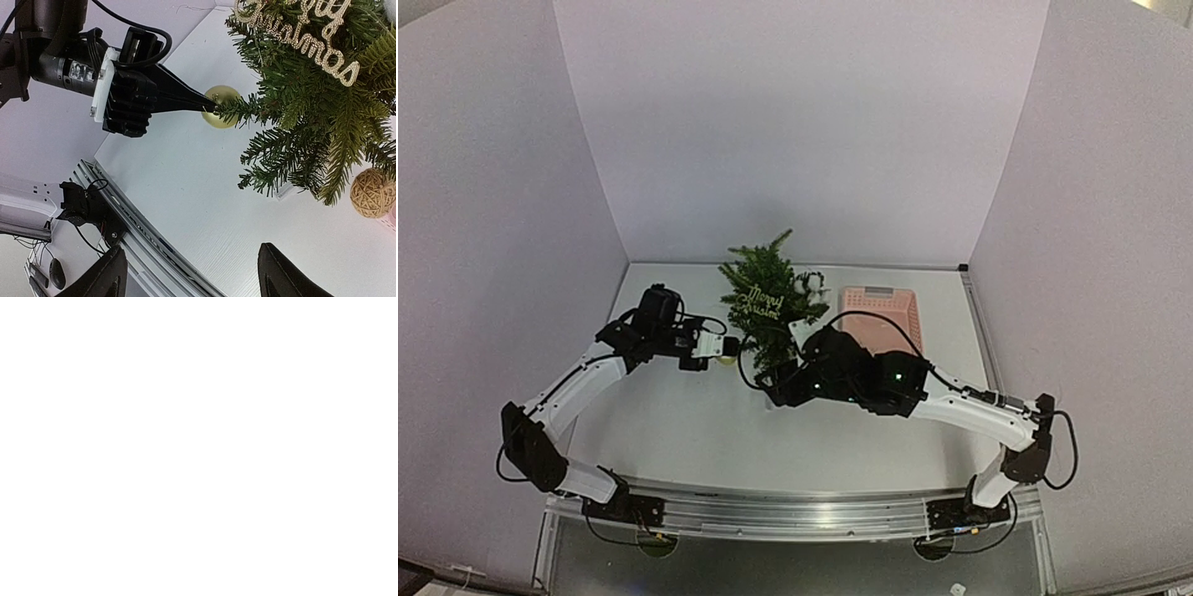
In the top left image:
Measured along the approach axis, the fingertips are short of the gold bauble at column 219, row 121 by 16.2 cm.
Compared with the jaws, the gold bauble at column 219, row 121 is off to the right.
